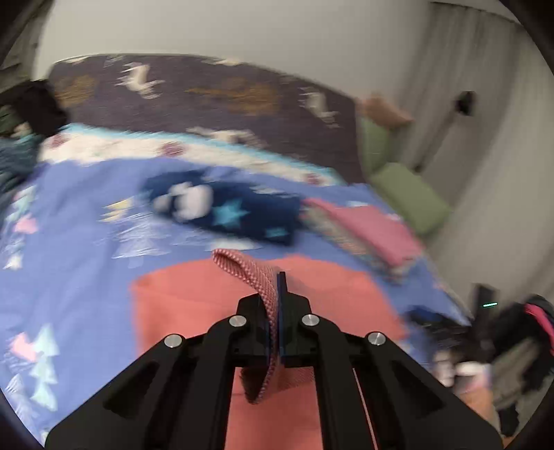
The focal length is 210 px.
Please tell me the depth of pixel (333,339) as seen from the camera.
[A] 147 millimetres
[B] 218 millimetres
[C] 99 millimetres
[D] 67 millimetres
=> [D]
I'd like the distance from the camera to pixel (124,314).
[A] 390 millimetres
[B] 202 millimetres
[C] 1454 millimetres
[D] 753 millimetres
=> [B]
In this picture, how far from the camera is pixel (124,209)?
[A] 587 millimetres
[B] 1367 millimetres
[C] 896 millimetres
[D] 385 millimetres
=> [D]
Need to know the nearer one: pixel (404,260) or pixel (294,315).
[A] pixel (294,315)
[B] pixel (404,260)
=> [A]
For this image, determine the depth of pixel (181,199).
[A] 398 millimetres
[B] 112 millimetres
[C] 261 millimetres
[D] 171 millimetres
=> [A]
